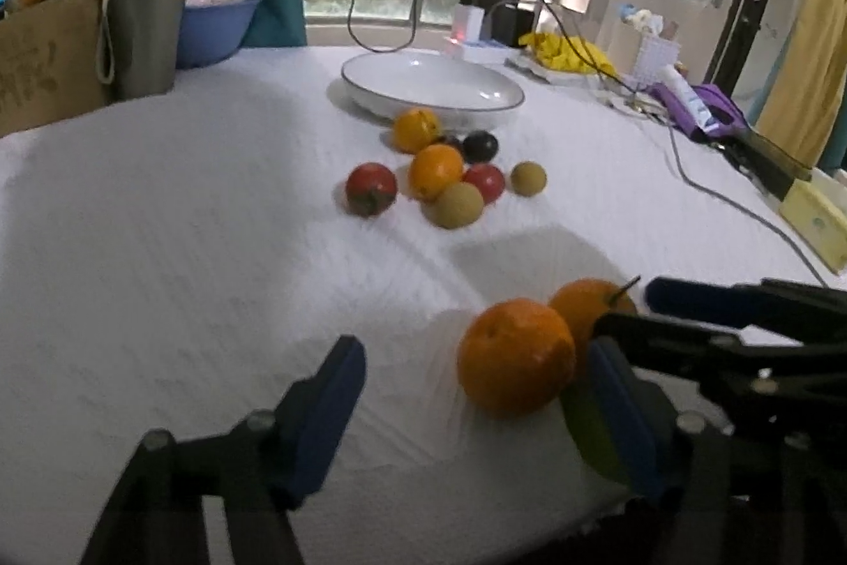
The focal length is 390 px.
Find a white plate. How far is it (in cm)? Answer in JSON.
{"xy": [470, 96], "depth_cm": 39.0}
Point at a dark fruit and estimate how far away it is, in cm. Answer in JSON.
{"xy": [371, 188], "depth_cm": 20.2}
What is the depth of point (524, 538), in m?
0.10
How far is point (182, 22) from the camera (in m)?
0.28
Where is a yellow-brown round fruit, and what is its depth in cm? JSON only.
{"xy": [459, 205], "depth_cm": 21.5}
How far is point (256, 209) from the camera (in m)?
0.20
